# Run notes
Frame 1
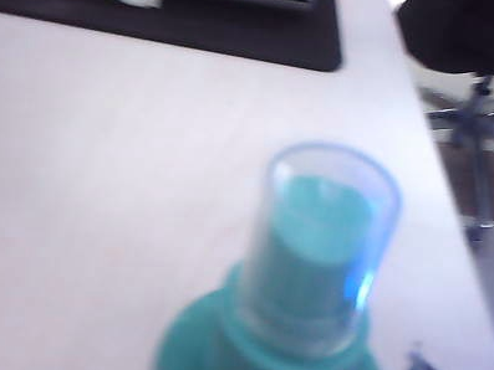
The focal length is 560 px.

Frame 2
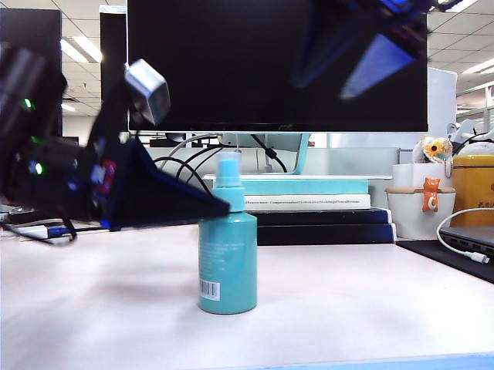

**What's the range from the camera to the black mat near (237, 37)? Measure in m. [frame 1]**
0.34m

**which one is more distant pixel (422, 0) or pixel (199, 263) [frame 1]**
pixel (422, 0)

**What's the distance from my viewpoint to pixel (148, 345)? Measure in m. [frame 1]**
0.18m

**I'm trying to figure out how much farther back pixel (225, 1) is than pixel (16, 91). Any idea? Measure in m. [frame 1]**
0.09m

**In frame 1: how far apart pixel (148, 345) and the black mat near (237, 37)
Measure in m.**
0.21m

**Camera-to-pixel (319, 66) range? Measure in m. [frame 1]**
0.33m

